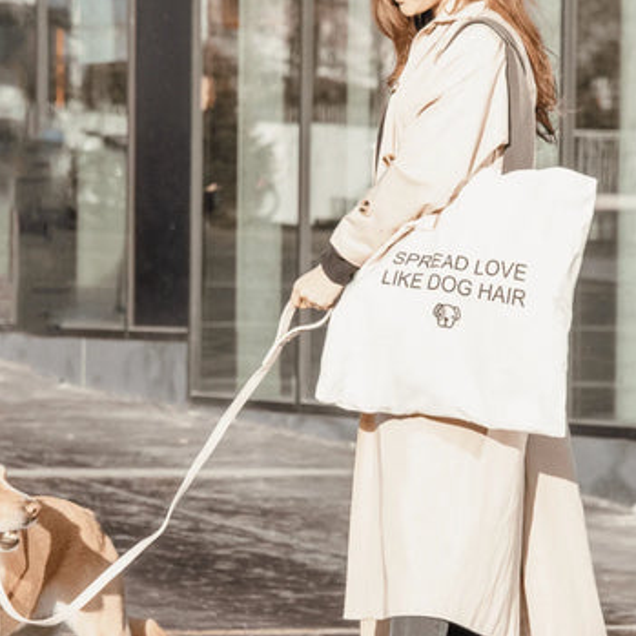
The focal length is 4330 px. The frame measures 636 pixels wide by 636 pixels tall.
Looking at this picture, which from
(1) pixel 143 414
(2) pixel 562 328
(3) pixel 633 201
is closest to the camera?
(2) pixel 562 328

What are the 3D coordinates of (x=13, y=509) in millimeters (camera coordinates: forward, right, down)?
(8834, -621, 391)

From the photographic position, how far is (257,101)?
24852 millimetres

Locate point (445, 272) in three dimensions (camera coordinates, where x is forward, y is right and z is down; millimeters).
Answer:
(8741, 258, -92)

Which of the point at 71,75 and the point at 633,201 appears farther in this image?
the point at 71,75

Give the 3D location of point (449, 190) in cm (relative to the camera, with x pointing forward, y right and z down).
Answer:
(877, 27, -26)

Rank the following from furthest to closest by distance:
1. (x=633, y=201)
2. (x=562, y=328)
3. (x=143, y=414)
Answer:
(x=143, y=414) > (x=633, y=201) > (x=562, y=328)

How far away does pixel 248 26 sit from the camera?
2500cm

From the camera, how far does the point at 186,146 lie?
26045mm

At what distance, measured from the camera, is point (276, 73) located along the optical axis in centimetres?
2466

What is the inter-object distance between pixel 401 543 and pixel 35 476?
11422 mm

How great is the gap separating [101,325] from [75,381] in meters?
0.58

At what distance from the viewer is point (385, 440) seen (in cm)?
907

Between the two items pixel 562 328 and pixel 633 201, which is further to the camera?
pixel 633 201

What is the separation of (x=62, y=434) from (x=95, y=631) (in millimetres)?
13721

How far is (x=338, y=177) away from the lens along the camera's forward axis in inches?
943

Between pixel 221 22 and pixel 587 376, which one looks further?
pixel 221 22

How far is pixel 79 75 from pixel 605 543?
10466 mm

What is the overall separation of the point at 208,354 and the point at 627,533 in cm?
690

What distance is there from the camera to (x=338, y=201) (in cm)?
2398

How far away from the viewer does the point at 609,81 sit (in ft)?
67.5

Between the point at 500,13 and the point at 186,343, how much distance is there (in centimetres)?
1685

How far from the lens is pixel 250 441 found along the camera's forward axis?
23.5 m
